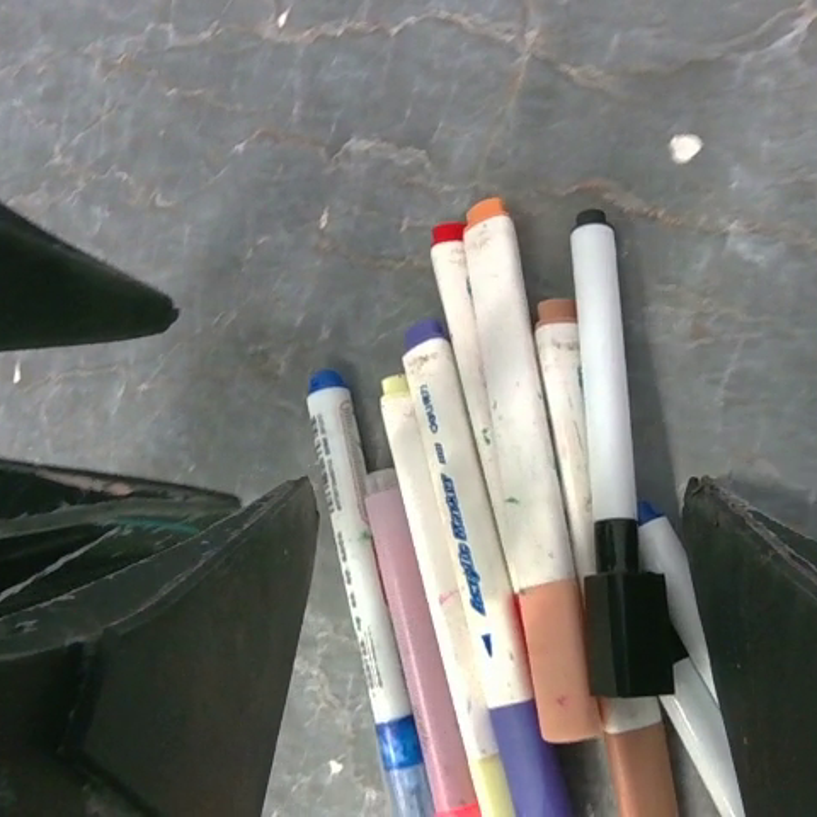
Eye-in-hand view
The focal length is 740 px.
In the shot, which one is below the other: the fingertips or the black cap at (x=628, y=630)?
The black cap at (x=628, y=630)
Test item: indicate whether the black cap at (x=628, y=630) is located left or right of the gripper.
Right
